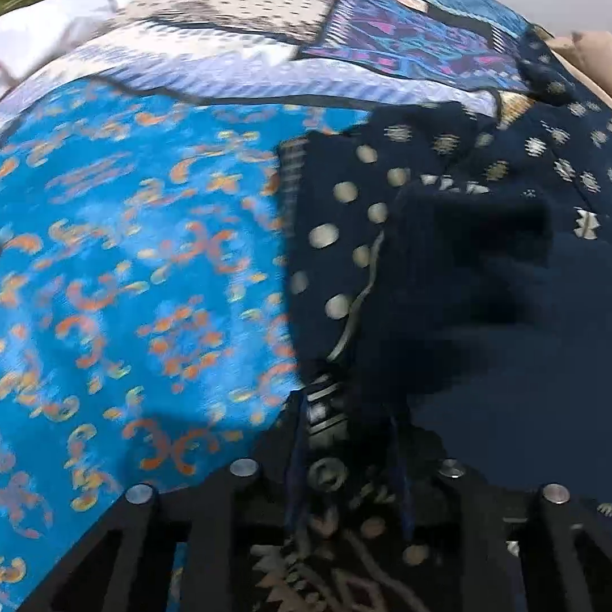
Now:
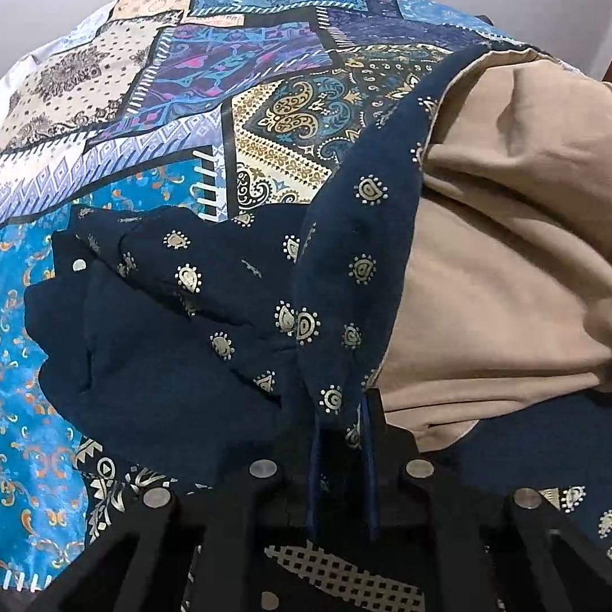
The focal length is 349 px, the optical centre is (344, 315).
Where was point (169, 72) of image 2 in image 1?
[361, 24]
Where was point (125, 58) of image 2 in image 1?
out of view
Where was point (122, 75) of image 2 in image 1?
[306, 4]
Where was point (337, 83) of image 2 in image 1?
hidden
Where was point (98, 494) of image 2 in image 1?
hidden
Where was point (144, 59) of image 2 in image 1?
out of view
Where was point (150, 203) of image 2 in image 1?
hidden
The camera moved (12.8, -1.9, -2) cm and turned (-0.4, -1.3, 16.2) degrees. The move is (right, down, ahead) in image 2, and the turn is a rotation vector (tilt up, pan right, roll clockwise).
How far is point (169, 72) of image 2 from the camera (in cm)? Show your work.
Same point in image 1: (361, 24)
Lens distortion: too large to triangulate
Depth by eye ~ 26.5 cm
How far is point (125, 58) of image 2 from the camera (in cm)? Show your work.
Same point in image 1: out of view, so can't triangulate
Depth by eye ~ 25.8 cm
